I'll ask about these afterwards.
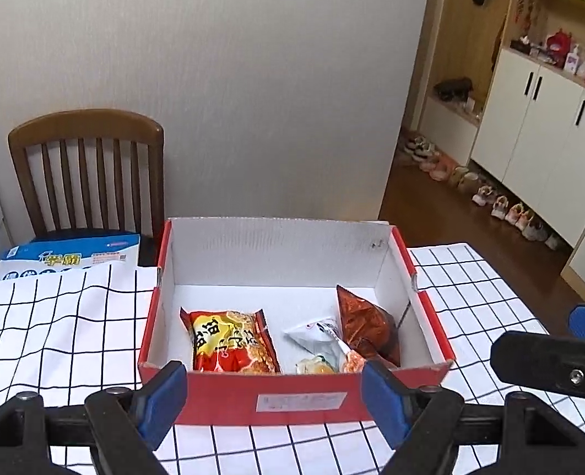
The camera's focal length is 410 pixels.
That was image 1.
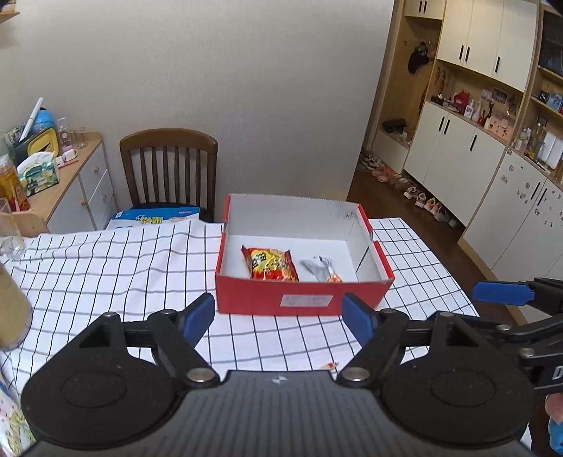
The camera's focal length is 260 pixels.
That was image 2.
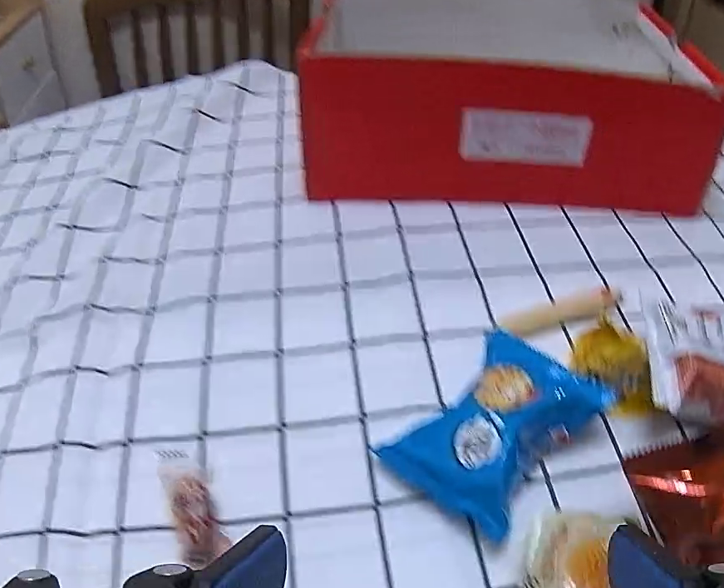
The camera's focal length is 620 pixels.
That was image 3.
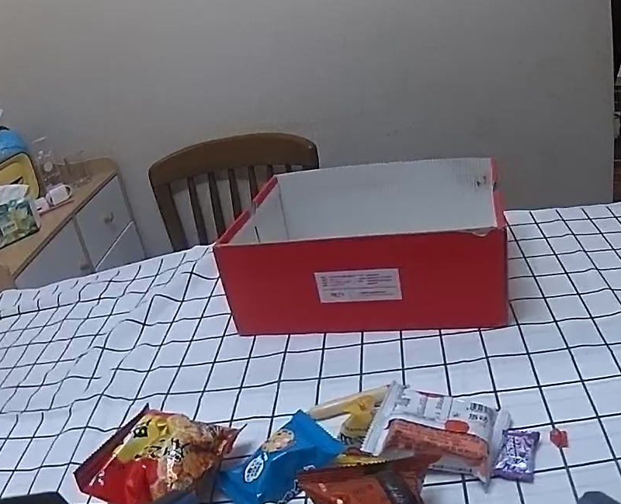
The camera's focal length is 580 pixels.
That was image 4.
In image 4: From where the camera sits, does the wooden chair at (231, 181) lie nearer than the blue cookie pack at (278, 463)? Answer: No.
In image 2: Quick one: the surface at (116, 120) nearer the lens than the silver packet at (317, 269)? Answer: No.
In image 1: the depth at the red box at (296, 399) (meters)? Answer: ~0.351 metres.
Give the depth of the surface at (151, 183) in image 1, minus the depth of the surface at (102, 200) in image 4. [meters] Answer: -0.315 metres.
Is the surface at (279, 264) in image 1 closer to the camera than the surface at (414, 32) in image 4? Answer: Yes.
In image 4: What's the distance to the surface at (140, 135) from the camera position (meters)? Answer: ~1.433 metres.
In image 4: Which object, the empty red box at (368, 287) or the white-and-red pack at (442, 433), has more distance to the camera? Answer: The empty red box.
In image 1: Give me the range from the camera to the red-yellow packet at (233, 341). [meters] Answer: ~0.408 metres.
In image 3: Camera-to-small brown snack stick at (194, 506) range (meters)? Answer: ~0.241 metres.
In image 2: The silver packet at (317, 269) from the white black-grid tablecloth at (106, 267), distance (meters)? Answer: ~0.434 metres.
